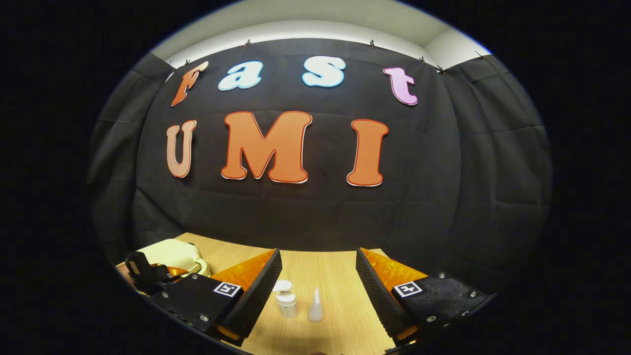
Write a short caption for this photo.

A fisheye view of a gripper over a wooden table, facing a dark curtain with large colorful letters.

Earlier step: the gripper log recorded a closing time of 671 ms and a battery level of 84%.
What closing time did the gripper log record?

671 ms

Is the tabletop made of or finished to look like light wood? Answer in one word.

Yes

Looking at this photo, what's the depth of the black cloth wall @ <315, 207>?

638 mm.

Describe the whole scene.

A wide-angle camera looks out over a light wooden table between two gripper fingers with orange and black parts. Two small whitish containers stand on the table, and a pale yellow object sits at the left. Behind them hangs a black cloth with large letters in several colors.

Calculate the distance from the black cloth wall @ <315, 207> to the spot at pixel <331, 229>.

134 mm.

